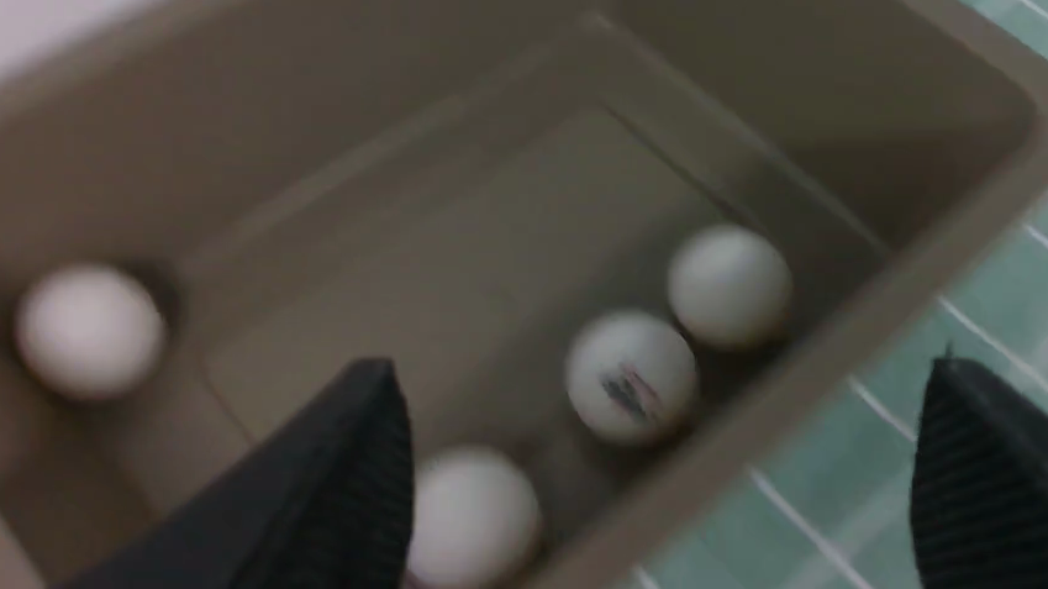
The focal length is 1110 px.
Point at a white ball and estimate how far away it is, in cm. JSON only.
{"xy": [90, 325], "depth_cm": 33.4}
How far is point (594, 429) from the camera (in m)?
0.351
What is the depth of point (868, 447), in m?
0.358
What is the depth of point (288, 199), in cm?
39.2
